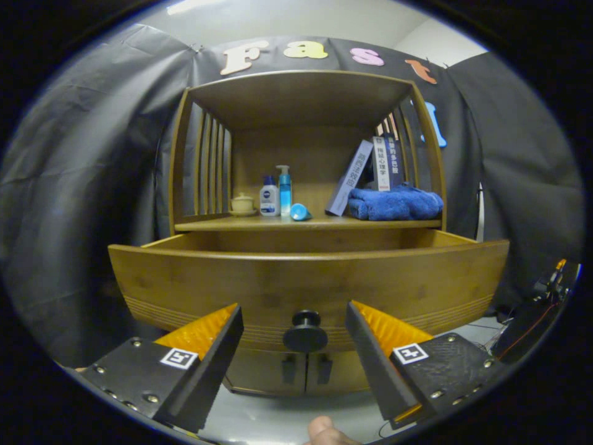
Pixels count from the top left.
| farther from lens, the blue pump bottle seen at (284, 188) or the folded blue towel seen at (396, 204) | the blue pump bottle |
| point-to-point distance the small cream lidded pot seen at (242, 204)–the folded blue towel seen at (396, 204) | 43.4cm |
| point (328, 164) depth estimate | 67.8cm |
| distance camera to point (244, 181) | 69.5cm |
| distance camera to the small cream lidded pot seen at (242, 204) | 59.4cm |
| point (393, 240) observed depth | 43.3cm |
| viewer distance to point (230, 311) | 13.0cm |
| closer to camera (point (232, 110) vs point (283, 133)) | point (232, 110) |
